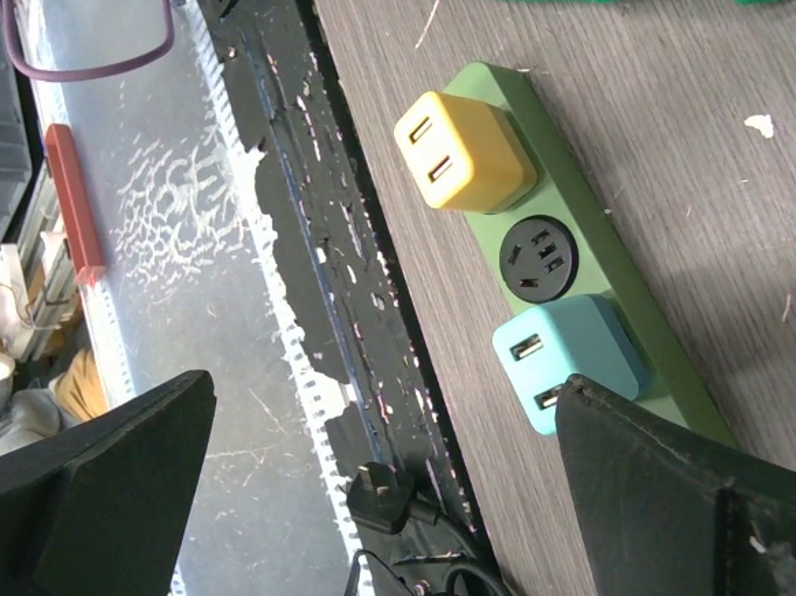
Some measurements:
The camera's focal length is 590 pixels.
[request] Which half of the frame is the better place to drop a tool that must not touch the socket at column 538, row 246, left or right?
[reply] left
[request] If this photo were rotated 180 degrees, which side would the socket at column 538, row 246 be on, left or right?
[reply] left
